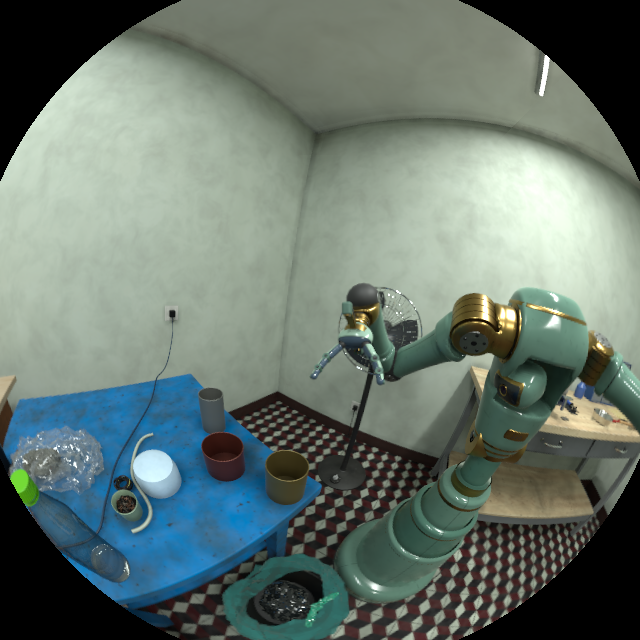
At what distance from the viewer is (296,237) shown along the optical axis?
170.6 centimetres

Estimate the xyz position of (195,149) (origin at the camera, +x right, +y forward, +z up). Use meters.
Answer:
(-0.718, 0.773, 0.983)

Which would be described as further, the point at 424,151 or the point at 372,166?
the point at 372,166

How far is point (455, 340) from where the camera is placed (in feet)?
1.062

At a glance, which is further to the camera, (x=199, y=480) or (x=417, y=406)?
(x=417, y=406)

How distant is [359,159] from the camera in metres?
1.327

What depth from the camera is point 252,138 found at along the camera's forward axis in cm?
103.8

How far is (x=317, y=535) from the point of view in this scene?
655mm

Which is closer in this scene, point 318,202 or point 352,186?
point 352,186

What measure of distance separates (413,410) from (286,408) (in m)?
1.138

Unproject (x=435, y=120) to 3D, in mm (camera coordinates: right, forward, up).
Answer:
(908, 928, 1569)

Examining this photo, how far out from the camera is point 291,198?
1.537 m

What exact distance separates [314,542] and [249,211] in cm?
199.1

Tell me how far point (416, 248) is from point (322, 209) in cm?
82.2

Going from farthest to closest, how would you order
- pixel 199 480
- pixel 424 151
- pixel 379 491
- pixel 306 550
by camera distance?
pixel 424 151, pixel 379 491, pixel 306 550, pixel 199 480

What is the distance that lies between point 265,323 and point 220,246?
0.715m

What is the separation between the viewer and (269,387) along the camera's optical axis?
6.031ft

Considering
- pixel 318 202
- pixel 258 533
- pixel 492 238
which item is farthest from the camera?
pixel 318 202

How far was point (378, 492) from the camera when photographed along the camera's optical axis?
97.0cm

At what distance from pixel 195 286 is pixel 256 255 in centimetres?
51.0

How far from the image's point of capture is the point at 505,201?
81.3 centimetres

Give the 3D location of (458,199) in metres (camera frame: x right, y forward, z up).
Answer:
(0.898, 0.997, 0.782)

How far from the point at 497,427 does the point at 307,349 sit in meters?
1.517
